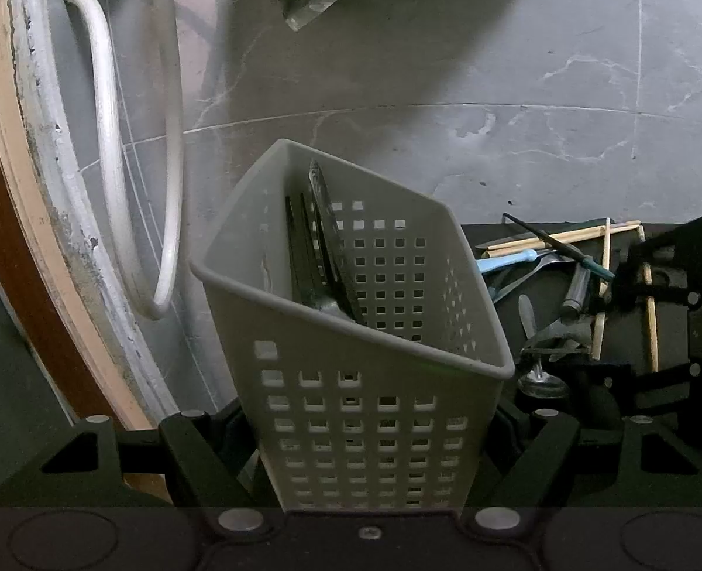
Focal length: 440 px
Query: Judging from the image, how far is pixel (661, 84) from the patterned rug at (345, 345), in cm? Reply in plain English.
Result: No patterned rug in view, so I can't say.
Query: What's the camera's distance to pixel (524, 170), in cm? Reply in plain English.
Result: The depth is 45.0 cm.
